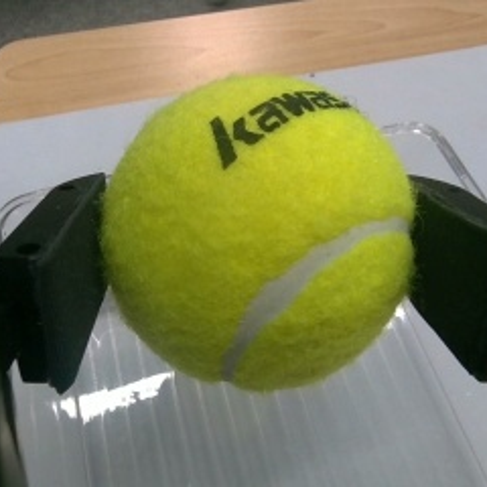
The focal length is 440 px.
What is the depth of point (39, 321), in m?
0.073
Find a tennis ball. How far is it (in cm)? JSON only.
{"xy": [258, 197], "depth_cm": 6.2}
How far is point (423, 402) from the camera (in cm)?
18.6
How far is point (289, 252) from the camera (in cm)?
6.3
